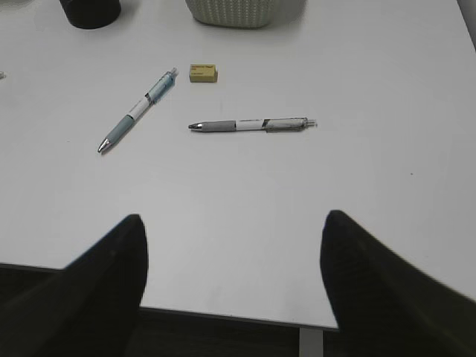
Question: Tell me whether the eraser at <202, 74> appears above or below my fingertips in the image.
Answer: above

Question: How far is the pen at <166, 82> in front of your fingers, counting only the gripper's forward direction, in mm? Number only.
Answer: 355

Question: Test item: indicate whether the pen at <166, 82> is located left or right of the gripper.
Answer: left

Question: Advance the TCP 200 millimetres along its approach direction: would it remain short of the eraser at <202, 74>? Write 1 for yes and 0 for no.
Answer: 1

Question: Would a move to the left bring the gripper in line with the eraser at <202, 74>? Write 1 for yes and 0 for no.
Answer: 1

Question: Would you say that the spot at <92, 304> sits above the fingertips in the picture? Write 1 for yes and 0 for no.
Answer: 0

